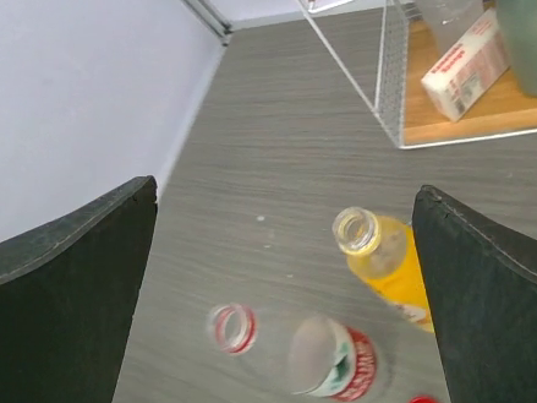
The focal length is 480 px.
Question: From the camera's view, can you rule out the yellow-orange bottle at [377, 244] being to the right of the green bottle at [535, 1]?
Answer: Yes.

Question: Which side of the yellow-orange bottle at [377, 244] needs a block so the green bottle at [535, 1] can't slide sideways into it, right or left, from the camera's view?
Answer: Right.

